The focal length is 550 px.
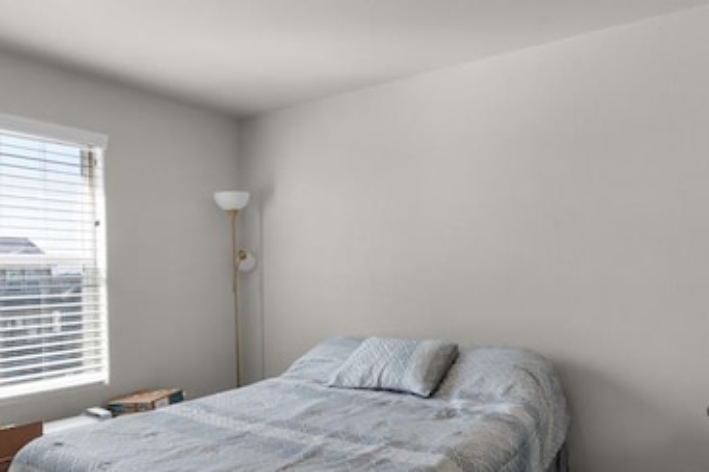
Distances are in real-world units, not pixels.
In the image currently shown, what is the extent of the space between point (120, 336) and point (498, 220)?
2.43 metres

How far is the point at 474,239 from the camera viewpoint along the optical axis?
3187 mm

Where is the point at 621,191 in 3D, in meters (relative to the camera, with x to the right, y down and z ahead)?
(1.35, -0.22, 2.74)

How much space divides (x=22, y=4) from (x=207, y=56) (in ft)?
2.93

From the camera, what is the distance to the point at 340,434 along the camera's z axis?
2089 mm

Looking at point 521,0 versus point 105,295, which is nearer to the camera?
point 521,0

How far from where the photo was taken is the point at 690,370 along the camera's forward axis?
8.19 ft

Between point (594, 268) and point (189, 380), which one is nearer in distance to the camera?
point (594, 268)

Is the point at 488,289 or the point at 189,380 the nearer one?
the point at 488,289

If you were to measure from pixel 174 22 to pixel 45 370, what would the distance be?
2053 millimetres

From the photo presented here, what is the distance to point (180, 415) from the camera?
7.83 feet

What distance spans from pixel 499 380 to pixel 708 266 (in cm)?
110

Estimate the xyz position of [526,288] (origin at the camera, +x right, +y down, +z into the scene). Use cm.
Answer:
(96, 29, 299)

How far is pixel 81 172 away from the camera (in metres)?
3.41

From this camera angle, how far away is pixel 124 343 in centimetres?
347

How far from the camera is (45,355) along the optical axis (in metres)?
3.14

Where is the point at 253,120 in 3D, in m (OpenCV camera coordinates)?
(-0.78, -0.88, 4.32)

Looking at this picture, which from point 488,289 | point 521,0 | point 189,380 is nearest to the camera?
point 521,0

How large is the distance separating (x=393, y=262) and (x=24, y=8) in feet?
7.58

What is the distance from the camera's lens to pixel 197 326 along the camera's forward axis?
393cm

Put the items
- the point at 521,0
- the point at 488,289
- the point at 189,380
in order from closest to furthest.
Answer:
the point at 521,0
the point at 488,289
the point at 189,380

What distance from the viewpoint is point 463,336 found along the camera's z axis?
319cm

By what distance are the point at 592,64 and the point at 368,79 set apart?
1336mm
